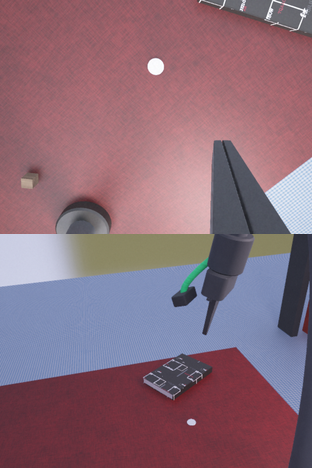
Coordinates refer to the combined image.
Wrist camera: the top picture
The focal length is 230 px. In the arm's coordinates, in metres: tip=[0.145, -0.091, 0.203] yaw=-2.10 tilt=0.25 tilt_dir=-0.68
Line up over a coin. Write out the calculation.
Coin: at (155, 66)
Going straight down, the gripper lands at: (179, 77)
Gap right in the picture: about -0.035 m
Gap up in the picture: about 0.017 m
Picture right, in the arm's axes = (cos(yaw), sin(yaw)) = (cos(-2.10), sin(-2.10)) = (-0.505, -0.863)
Picture up, in the arm's axes = (-sin(yaw), cos(yaw)) = (0.863, -0.505)
Move = gap right * picture right + gap up * picture up = -0.035 * (-0.505, -0.863) + 0.017 * (0.863, -0.505) = (0.032, 0.022) m
Target = tip + move = (0.145, -0.091) + (0.032, 0.022) = (0.177, -0.069) m
Length of the move = sqrt(0.032^2 + 0.022^2) = 0.039 m
Lined up already (within 0.02 m)? 0.039 >= 0.02, so no
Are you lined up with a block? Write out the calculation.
Block: at (29, 180)
Going straight down, the gripper lands at: (179, 77)
Gap right in the picture: about -0.237 m
Gap up in the picture: about -0.156 m
Picture right, in the arm's axes = (cos(yaw), sin(yaw)) = (cos(-2.10), sin(-2.10)) = (-0.505, -0.863)
Picture up, in the arm's axes = (-sin(yaw), cos(yaw)) = (0.863, -0.505)
Move = gap right * picture right + gap up * picture up = -0.237 * (-0.505, -0.863) + (-0.156) * (0.863, -0.505) = (-0.015, 0.283) m
Target = tip + move = (0.145, -0.091) + (-0.015, 0.283) = (0.130, 0.192) m
Length of the move = sqrt((-0.015)^2 + 0.283^2) = 0.283 m
Lined up (within 0.02 m)? 0.283 >= 0.02, so no
